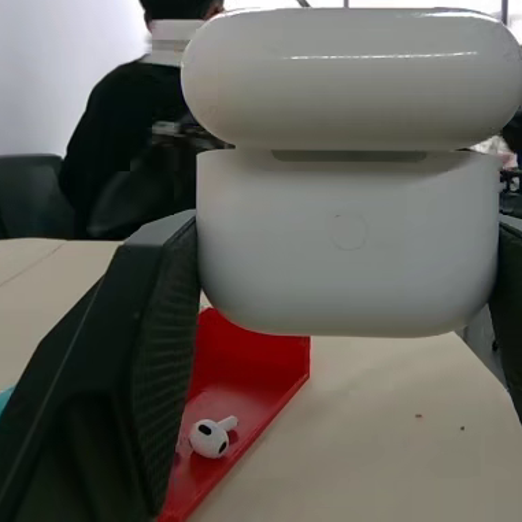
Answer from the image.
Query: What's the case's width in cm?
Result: 5.0
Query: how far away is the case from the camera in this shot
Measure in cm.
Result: 8.6
